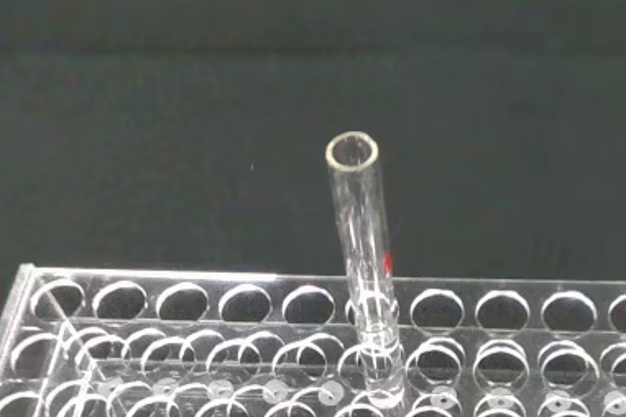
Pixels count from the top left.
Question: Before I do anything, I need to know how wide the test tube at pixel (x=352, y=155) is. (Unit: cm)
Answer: 1.6

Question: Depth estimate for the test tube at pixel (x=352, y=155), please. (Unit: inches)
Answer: 12.3

